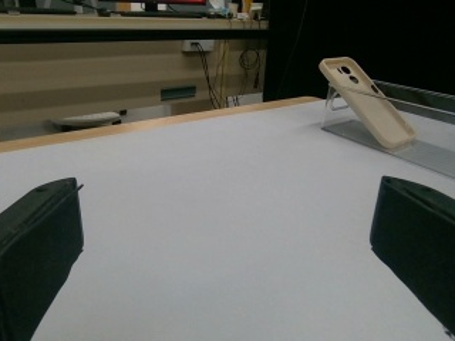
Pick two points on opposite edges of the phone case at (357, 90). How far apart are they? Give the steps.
True size ≈ 17.5 cm
Edges: (329, 58), (404, 145)
Size in the image = √((404 - 329)² + (145 - 58)²) = 115 px
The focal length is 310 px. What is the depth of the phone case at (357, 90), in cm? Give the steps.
Distance = focal length × true size / size in the image = 310 × 17.5 / 115 = 47.2 cm
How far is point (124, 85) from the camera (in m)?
1.50
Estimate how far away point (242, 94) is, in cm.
184.6
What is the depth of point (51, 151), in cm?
39.3
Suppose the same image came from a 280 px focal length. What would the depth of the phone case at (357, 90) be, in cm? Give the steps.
Distance = focal length × true size / size in the image = 280 × 17.5 / 115 = 42.6 cm
